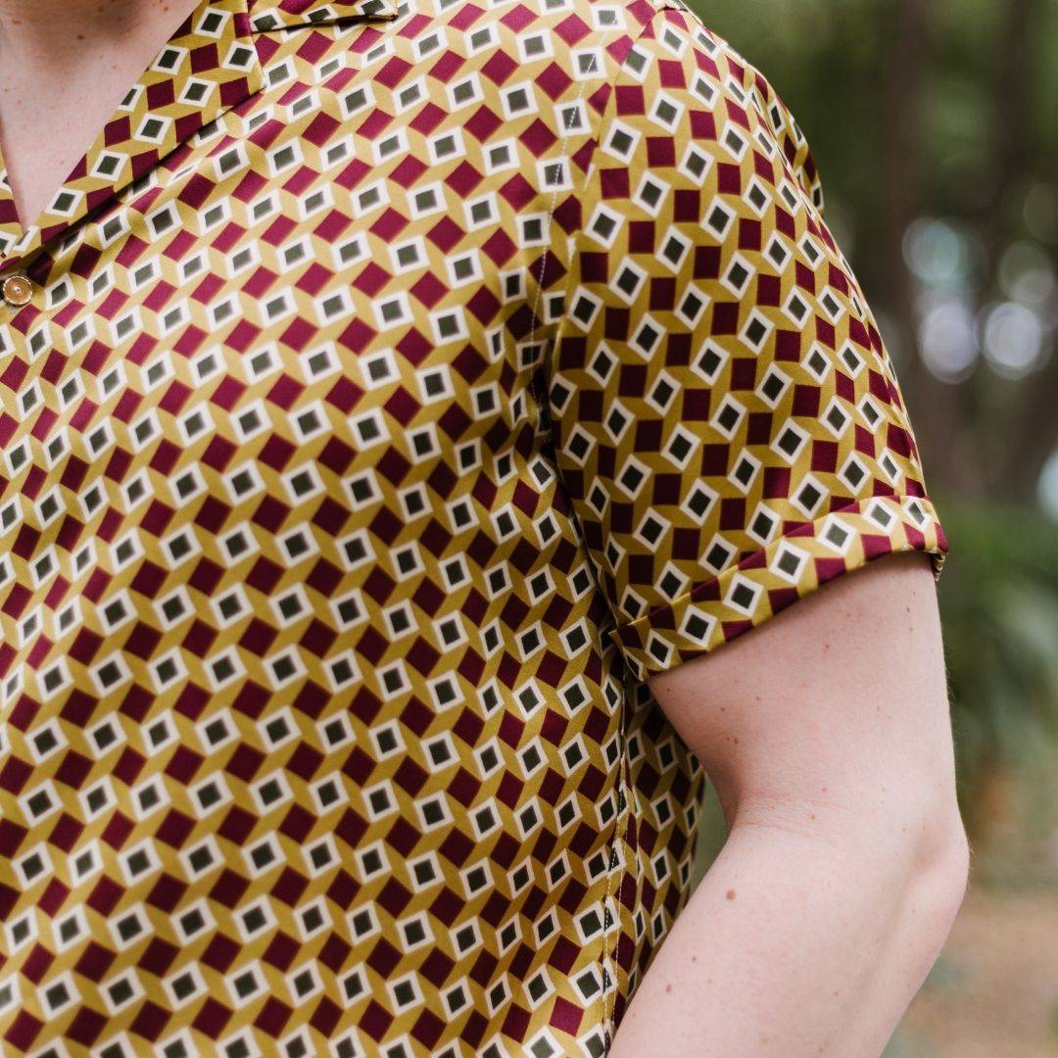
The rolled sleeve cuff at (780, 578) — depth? around 97.2 centimeters
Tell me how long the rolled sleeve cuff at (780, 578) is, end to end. around 16.5 centimeters
